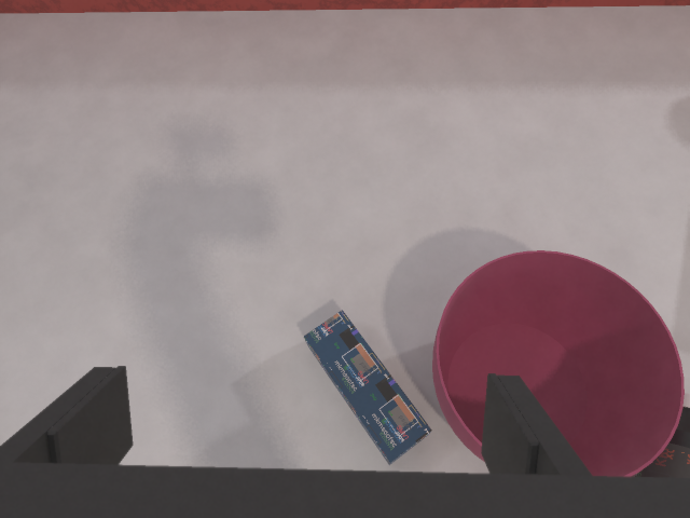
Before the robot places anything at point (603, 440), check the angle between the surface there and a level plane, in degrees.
73 deg.
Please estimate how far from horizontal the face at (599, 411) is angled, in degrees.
67 deg.
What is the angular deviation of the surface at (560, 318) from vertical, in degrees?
19 deg.
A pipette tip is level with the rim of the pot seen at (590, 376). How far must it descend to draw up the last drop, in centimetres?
12.7 cm.
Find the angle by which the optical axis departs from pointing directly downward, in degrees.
26 deg.
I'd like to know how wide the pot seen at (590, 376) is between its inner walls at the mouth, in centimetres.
18.8 cm.
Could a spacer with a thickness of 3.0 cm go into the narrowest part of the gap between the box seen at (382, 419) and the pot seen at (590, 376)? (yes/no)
No.
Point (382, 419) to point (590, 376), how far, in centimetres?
22.2 cm.
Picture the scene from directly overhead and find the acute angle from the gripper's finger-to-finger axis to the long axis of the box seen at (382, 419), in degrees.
54 deg.
